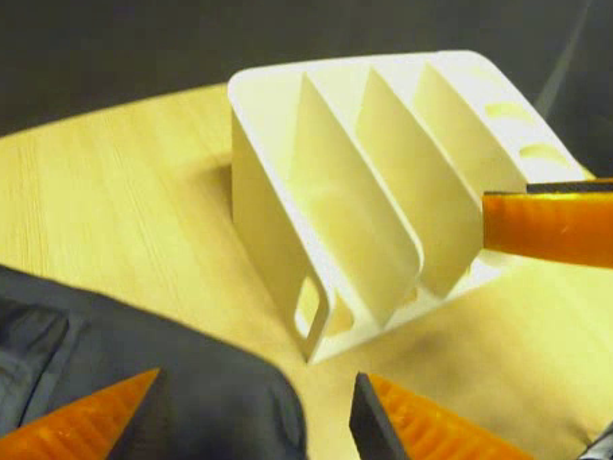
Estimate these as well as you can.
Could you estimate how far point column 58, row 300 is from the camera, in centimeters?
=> Roughly 37.3 centimeters.
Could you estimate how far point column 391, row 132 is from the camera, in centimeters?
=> Roughly 44.2 centimeters.
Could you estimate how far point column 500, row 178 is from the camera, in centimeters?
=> Roughly 41.9 centimeters.
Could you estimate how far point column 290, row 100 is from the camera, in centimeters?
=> Roughly 42.7 centimeters.
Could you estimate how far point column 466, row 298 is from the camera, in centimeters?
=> Roughly 46.7 centimeters.
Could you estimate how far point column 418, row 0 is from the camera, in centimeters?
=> Roughly 66.5 centimeters.
